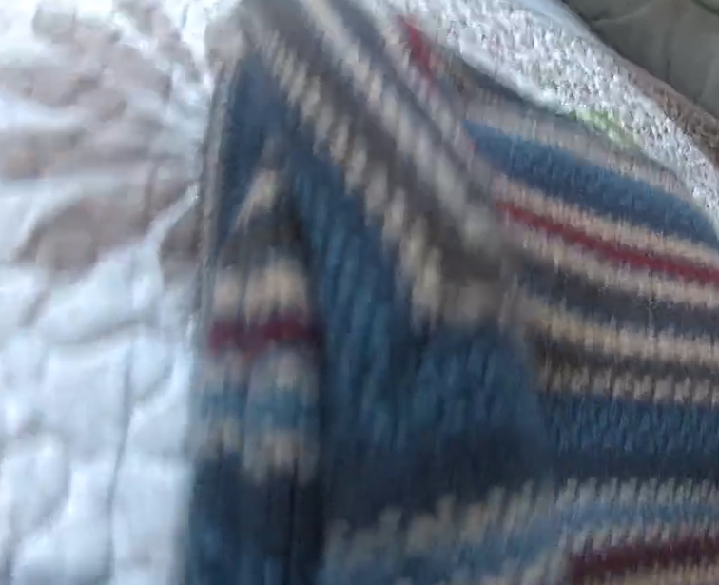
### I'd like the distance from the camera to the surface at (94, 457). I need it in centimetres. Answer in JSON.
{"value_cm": 12.6}

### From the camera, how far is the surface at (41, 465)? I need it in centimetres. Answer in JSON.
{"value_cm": 11.7}

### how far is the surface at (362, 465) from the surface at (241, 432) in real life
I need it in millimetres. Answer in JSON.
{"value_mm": 22}

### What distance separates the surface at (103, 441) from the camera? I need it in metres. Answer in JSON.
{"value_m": 0.129}

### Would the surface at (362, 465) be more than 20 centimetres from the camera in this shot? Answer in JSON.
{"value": false}

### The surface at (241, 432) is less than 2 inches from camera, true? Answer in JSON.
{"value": false}

